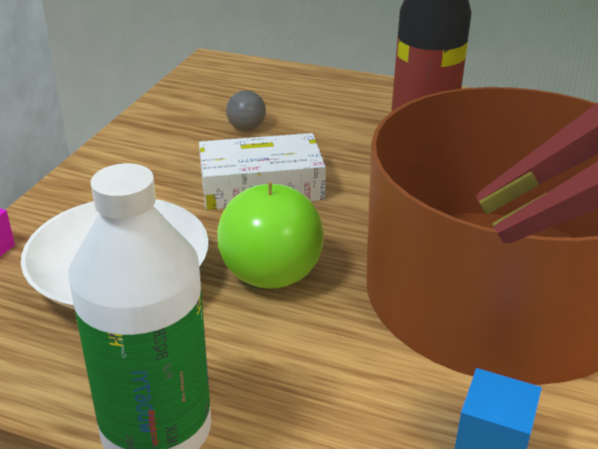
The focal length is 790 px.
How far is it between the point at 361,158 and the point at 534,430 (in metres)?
0.336

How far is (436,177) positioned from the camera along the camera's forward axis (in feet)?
2.097

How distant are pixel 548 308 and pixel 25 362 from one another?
33.5cm

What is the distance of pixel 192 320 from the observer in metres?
0.414

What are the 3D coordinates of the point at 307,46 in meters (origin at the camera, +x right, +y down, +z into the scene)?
(0.029, -0.613, 2.741)

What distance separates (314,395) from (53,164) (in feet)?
2.442

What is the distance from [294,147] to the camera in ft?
2.278

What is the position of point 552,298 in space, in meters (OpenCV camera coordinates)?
(0.148, 0.043, 0.469)

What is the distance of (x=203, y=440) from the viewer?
1.533ft

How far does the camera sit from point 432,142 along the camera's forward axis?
2.028ft

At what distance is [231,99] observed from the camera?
0.773 m

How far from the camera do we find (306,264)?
0.560 metres

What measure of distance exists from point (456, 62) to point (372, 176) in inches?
7.99

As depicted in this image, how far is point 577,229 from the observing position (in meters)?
0.634

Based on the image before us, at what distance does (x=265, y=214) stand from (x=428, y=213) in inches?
4.95

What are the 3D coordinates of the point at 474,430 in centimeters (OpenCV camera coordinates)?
(9.8, 11.5, 44.5)

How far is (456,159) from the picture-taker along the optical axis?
0.636 meters

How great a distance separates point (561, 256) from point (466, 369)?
0.351 ft
